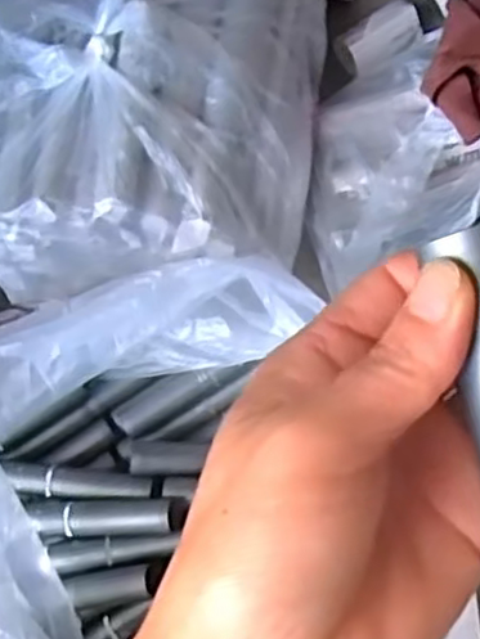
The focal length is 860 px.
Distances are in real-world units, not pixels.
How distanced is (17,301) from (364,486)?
23.12 inches

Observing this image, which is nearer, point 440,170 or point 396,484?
point 396,484

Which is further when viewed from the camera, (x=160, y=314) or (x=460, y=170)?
(x=460, y=170)

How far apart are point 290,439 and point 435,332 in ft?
0.135

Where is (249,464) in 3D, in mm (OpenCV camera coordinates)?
(2, 32, 191)

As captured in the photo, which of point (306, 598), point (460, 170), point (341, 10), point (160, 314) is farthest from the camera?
point (341, 10)

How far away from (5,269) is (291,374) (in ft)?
1.731

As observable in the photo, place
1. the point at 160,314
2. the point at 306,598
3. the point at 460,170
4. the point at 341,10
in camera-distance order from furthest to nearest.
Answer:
the point at 341,10 → the point at 460,170 → the point at 160,314 → the point at 306,598

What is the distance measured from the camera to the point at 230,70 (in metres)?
0.683

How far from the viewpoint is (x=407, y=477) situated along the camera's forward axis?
0.216 m

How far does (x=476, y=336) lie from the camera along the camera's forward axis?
0.662ft

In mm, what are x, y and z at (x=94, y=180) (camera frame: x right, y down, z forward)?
(-106, -101, 642)

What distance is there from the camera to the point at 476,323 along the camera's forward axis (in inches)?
7.87

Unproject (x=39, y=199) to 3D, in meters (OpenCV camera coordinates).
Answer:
(-0.146, -0.087, 0.644)

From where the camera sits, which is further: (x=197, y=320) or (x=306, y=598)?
(x=197, y=320)

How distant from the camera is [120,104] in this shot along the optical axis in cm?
65.2

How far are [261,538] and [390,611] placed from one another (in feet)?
0.134

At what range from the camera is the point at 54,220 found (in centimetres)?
64.0

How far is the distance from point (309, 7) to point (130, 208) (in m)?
0.254

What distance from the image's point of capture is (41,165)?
0.657m

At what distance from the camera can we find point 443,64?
0.672 meters

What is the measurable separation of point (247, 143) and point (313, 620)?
1.764 feet

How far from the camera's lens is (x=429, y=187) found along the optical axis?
2.281ft
